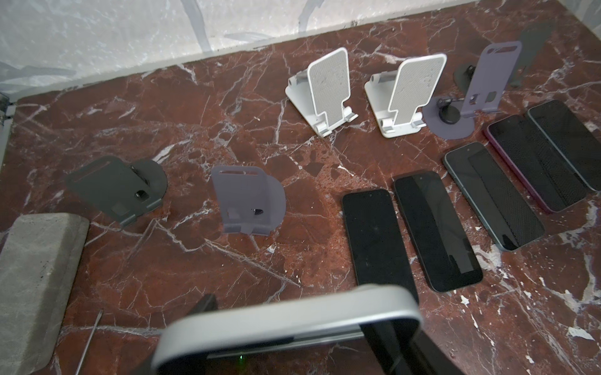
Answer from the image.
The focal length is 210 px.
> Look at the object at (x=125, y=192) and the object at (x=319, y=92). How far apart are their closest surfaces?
22.7 centimetres.
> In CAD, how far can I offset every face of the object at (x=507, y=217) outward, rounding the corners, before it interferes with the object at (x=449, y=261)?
2.4 centimetres.
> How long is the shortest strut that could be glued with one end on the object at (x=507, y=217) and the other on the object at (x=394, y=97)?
5.3 centimetres.
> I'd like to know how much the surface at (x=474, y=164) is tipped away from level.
4 deg.
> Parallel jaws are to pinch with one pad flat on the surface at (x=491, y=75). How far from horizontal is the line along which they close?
33 deg.
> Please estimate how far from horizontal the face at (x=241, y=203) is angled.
60 deg.
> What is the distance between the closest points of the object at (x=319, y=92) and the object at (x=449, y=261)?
11.2 centimetres.
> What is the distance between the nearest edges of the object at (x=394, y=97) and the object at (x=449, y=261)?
6.3 centimetres.
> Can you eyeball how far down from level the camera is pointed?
69 deg.
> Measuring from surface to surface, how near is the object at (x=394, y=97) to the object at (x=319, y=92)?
3.3 centimetres.
